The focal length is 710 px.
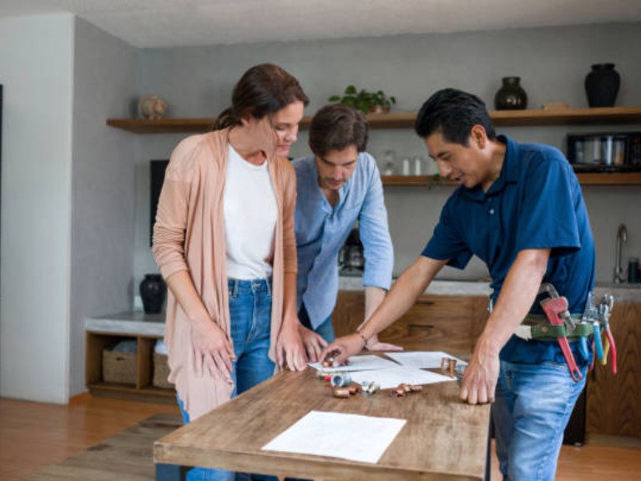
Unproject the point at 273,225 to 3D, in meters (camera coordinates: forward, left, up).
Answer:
(1.90, 0.13, 0.04)

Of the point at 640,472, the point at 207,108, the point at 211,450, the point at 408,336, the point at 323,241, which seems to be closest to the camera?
the point at 211,450

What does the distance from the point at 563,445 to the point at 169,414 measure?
2.32m

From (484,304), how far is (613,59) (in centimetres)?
180

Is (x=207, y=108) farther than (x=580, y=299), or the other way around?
(x=207, y=108)

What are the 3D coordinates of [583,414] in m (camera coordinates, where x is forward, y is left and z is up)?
(3.90, -1.44, -0.95)

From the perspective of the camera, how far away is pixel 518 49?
4.66 metres

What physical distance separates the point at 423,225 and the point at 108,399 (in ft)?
7.93

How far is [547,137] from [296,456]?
394 centimetres

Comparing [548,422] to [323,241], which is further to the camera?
[323,241]

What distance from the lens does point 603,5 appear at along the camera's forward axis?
165 inches

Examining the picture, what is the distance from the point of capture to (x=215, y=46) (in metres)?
5.22

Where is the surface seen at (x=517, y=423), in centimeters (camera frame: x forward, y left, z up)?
(167, -46, -43)

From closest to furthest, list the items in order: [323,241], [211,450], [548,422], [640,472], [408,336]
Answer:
1. [211,450]
2. [548,422]
3. [323,241]
4. [640,472]
5. [408,336]

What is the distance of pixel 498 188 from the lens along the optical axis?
5.48 ft

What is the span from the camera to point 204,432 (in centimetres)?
121

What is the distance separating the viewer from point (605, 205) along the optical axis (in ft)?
14.9

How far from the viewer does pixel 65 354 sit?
4551 mm

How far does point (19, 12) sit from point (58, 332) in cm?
207

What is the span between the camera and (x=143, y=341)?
4705 mm

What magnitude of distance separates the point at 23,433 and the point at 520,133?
351 centimetres

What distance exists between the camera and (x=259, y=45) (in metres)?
5.12
